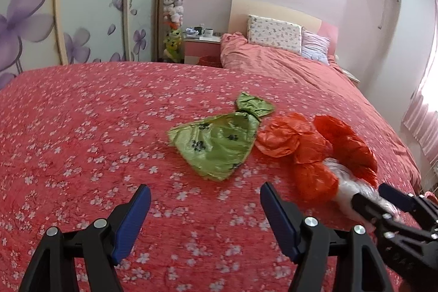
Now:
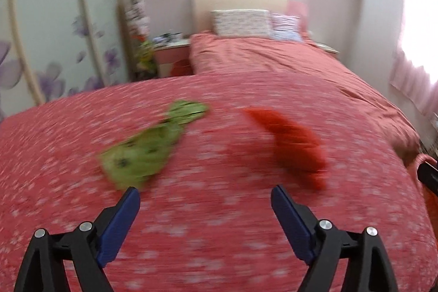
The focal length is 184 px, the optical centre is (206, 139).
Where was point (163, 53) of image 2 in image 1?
[193, 45]
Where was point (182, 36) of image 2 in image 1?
[213, 33]
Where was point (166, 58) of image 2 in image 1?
[195, 51]
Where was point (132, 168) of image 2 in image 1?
[208, 153]
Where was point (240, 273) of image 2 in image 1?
hidden
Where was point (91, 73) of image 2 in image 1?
[118, 48]
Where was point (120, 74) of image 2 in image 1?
[145, 56]
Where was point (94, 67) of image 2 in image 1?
[122, 43]
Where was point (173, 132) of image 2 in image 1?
[254, 123]
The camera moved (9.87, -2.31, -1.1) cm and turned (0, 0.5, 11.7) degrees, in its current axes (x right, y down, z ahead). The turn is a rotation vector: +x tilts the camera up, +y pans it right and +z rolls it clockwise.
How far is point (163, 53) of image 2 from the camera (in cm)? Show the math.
Match in image 1: (193, 45)
Lens distortion: too large to triangulate
Depth by eye ≈ 182.5 cm
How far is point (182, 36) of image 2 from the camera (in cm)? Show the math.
Match in image 1: (213, 33)
Lens distortion: too large to triangulate
Depth by eye ≈ 198.2 cm
